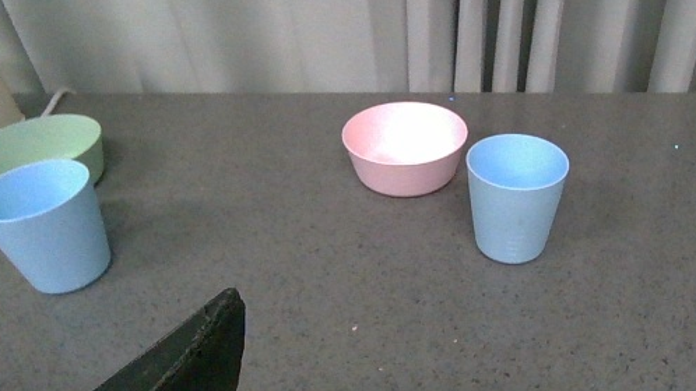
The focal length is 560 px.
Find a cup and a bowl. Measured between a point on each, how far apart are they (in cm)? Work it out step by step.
Cup: at (517, 171), depth ≈ 46.0 cm
Bowl: at (403, 145), depth ≈ 59.2 cm
Offset in the image plane ≈ 10.4 cm
Depth offset = 59.2 - 46.0 = 13.2 cm
Distance = √(offset in the image plane² + depth offset²) = √(10.4² + 13.2²) = 16.8 cm
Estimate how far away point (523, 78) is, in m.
0.730
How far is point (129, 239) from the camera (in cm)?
47.8
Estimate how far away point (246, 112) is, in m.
0.686
